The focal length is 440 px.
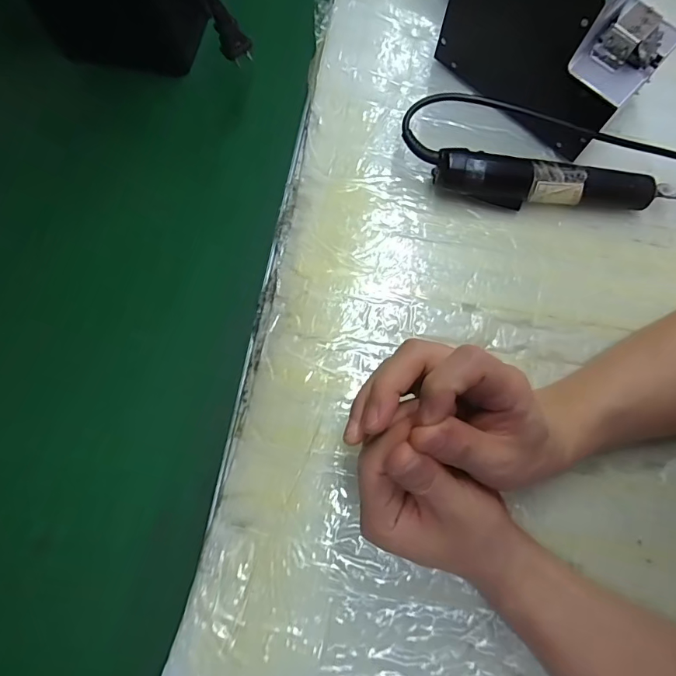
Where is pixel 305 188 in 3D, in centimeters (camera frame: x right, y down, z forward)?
(-2.8, -13.9, 39.8)

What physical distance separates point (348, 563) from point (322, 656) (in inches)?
2.20

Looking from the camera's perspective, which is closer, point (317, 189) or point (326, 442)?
point (326, 442)

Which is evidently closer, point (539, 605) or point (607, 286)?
point (539, 605)

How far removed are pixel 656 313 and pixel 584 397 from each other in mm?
150

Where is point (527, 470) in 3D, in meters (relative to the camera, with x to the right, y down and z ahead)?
(0.106, 0.072, 0.246)

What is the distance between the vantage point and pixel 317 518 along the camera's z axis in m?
0.333

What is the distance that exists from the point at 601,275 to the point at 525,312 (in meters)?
0.087

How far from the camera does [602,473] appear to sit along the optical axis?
344 millimetres

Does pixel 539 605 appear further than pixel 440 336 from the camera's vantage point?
No

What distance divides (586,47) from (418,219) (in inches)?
7.92

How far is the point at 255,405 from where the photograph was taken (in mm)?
356

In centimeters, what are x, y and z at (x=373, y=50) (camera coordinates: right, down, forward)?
(3.7, -30.2, 43.1)

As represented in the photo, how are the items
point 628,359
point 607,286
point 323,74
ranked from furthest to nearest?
point 323,74 > point 607,286 > point 628,359

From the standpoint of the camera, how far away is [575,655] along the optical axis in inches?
10.07

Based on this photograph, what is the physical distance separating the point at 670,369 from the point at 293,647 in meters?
0.314

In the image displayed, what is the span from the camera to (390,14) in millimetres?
442

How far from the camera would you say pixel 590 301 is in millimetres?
373

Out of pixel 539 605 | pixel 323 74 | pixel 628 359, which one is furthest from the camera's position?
pixel 323 74

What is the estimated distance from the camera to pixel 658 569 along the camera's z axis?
32.6 cm

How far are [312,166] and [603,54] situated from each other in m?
0.270

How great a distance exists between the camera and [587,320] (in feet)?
1.205

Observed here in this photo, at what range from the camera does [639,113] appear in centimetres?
42.6
